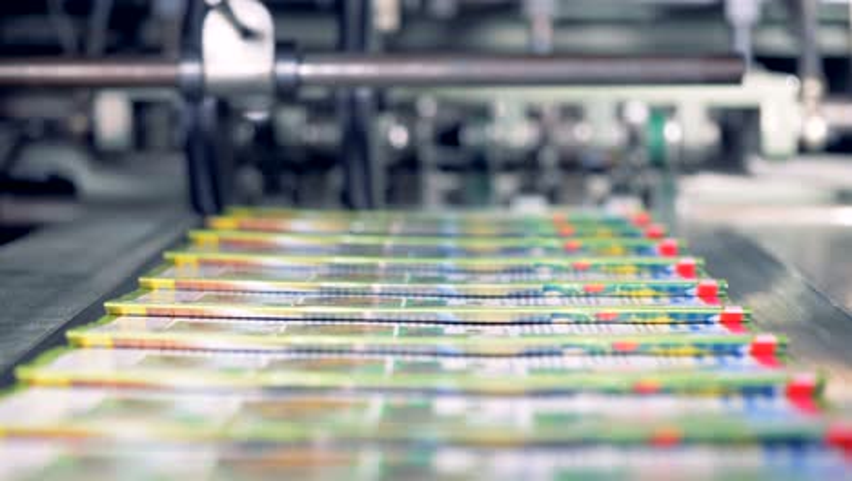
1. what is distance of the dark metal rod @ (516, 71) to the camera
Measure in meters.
0.91 m
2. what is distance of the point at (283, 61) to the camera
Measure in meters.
0.91 m
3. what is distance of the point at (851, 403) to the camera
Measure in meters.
0.72 m
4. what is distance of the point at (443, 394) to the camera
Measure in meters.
0.74 m
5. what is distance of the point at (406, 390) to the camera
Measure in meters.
0.74 m
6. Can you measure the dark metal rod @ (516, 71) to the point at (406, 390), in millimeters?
263 mm
